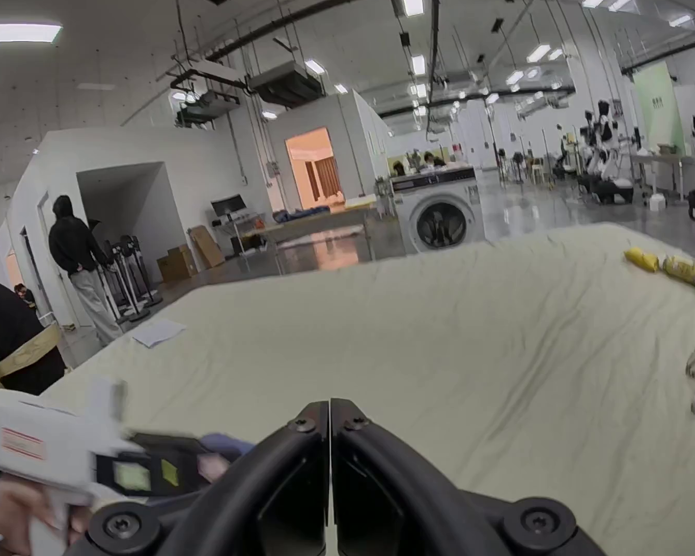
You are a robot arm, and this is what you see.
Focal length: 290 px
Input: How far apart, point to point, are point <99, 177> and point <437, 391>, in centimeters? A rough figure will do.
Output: 582 cm
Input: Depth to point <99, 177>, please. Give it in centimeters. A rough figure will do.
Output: 370 cm
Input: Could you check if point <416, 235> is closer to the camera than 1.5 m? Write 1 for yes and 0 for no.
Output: 0
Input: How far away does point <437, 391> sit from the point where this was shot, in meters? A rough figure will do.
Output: 0.42 m
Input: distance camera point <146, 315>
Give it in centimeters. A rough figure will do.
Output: 340 cm
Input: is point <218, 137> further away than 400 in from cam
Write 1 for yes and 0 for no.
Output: 0
